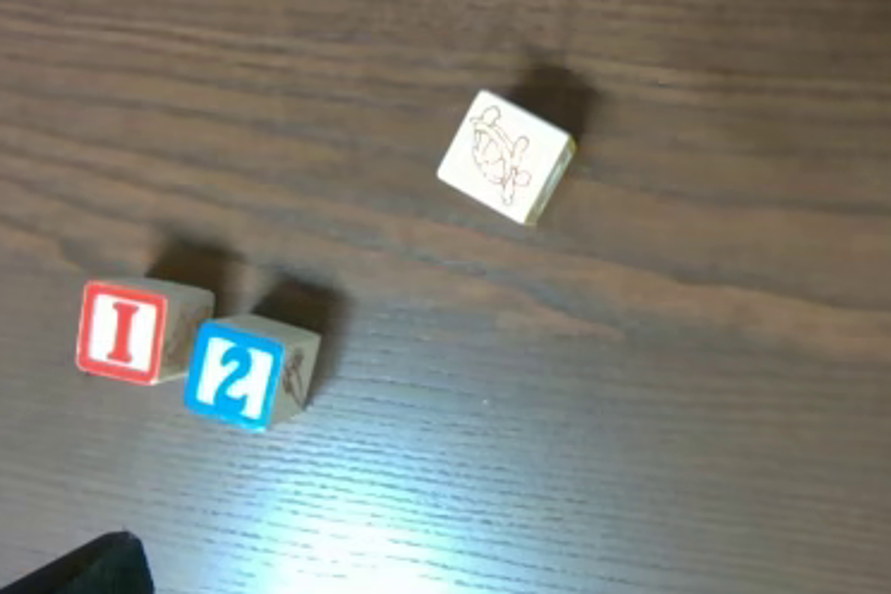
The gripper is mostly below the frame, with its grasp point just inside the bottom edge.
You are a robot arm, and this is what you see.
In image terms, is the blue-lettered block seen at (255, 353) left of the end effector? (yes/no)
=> Yes.
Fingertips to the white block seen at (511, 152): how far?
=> 15.6 cm.
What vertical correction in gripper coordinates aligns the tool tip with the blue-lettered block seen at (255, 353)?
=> 4.4 cm down.
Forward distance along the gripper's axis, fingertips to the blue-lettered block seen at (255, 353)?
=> 14.4 cm.
